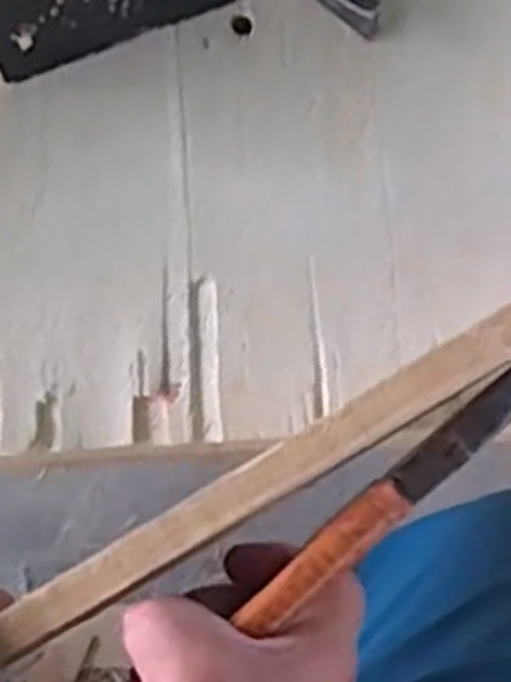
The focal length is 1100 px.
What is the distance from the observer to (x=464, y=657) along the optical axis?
510mm

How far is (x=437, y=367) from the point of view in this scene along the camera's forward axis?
0.37 metres

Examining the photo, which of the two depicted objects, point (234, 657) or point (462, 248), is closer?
point (234, 657)

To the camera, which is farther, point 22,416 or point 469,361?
point 22,416

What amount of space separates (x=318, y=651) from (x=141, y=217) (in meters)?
0.20

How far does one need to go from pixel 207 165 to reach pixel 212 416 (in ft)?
0.37

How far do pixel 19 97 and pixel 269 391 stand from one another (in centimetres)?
17.4

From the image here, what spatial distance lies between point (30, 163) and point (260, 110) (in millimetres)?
101

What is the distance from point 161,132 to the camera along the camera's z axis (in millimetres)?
479

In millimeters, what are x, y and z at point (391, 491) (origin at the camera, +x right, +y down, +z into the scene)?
(47, 53, 381)

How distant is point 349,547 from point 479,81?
0.739ft

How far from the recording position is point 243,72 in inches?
19.28

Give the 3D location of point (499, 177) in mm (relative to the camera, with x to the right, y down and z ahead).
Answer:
(103, -68, 470)

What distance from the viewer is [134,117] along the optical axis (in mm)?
483

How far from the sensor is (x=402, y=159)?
471 millimetres

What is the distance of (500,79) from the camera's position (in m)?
0.49

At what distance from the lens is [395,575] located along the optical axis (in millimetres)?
593

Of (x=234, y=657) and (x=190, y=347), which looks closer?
(x=234, y=657)

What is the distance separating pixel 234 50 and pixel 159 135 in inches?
2.10

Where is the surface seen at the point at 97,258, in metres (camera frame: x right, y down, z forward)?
(-0.066, -0.034, 0.461)

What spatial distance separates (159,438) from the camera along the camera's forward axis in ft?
1.42
